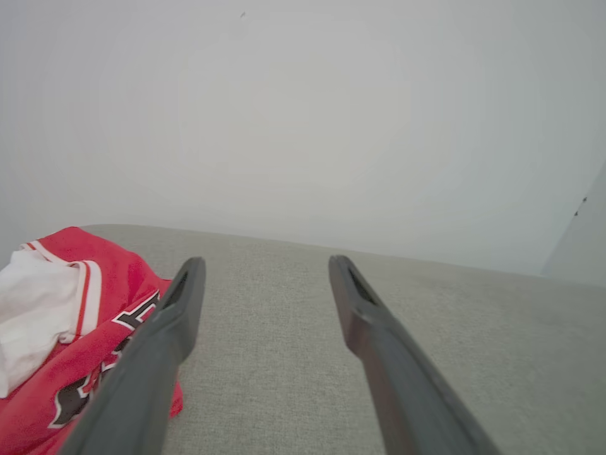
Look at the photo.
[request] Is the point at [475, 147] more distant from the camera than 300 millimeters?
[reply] Yes.
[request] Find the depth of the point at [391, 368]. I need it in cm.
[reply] I'd say 6.9 centimeters.
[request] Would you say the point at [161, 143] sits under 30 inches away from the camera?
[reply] Yes.
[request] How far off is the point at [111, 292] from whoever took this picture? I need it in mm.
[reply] Its depth is about 241 millimeters.
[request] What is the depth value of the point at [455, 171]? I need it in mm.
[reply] Roughly 660 millimeters from the viewpoint.
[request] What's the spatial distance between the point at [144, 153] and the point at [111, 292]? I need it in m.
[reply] 0.407 meters
